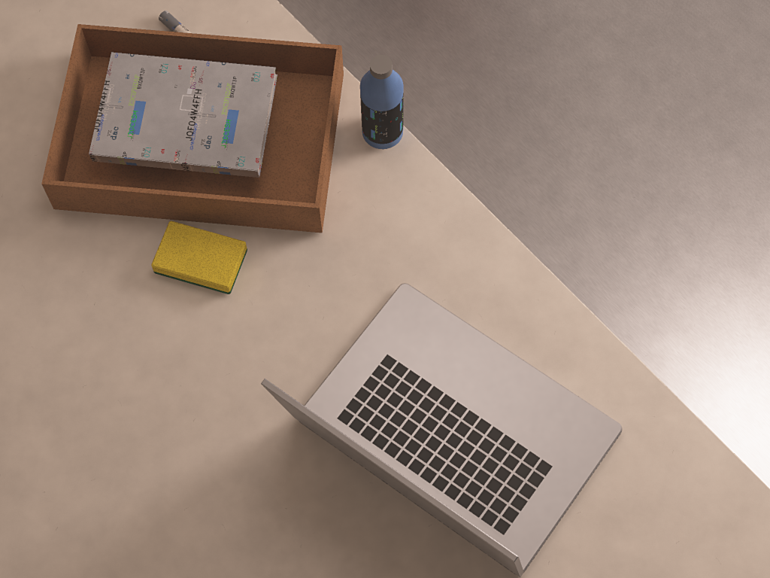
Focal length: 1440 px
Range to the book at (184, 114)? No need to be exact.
The book at (184, 114) has a depth from the camera of 2.0 metres.
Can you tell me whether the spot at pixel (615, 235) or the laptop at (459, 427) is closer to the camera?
The spot at pixel (615, 235) and the laptop at (459, 427) differ in depth, and the closer of them is the laptop at (459, 427).
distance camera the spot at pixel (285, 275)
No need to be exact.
From the lens, the spot at pixel (285, 275) is about 2.0 metres away.
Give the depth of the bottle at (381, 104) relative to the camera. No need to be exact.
From the viewpoint of this photo, the bottle at (381, 104) is 2.0 metres away.
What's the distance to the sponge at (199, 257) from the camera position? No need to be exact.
In this image, the depth of the sponge at (199, 257) is roughly 2.0 metres.
